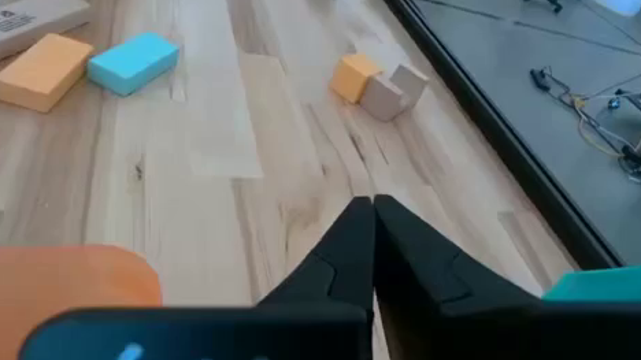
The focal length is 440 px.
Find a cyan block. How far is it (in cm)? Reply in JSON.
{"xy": [125, 67], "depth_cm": 29.2}
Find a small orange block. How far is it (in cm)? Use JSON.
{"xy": [356, 69], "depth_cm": 37.3}
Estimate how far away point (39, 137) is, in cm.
24.6
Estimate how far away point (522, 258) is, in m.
0.310
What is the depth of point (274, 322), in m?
0.034
